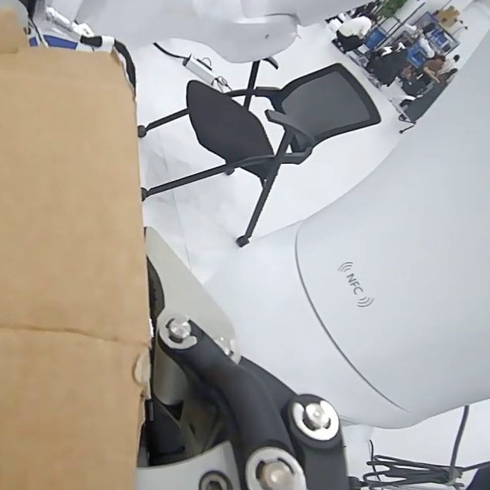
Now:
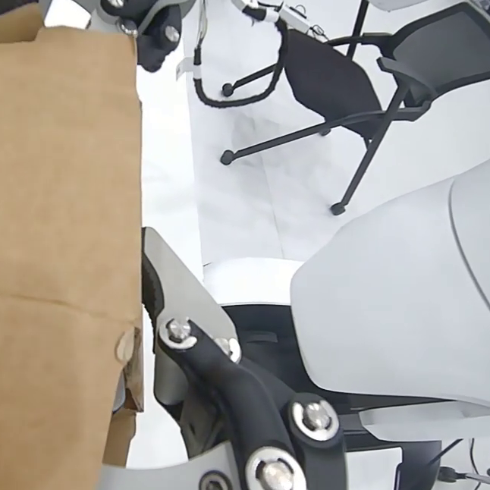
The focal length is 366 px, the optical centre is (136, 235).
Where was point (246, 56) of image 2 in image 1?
[157, 101]
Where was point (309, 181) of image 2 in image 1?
[217, 216]
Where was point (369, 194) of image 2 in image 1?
[269, 227]
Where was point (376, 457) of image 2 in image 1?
hidden
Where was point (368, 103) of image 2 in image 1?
[262, 147]
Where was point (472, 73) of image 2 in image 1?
[344, 124]
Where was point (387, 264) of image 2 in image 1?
[250, 296]
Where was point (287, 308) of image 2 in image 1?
hidden
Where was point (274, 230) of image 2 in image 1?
[186, 262]
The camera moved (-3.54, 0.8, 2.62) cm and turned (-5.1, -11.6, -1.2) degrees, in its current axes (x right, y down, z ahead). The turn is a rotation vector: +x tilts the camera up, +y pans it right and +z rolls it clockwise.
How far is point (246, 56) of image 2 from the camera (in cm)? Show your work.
Match in image 1: (157, 101)
Lens distortion: small
With the camera's turn undone = (157, 101) rotated by (5.1, 11.6, 1.2) degrees = (239, 58)
Parallax in x = 239 − 246 = -7 px, too small to triangulate
Depth by eye ≈ 200.2 cm
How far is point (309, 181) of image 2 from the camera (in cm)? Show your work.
Match in image 1: (217, 216)
Lens distortion: small
With the camera's turn undone = (217, 216) rotated by (5.1, 11.6, 1.2) degrees = (302, 183)
Parallax in x = 302 − 309 = -7 px, too small to triangulate
Depth by eye ≈ 168.0 cm
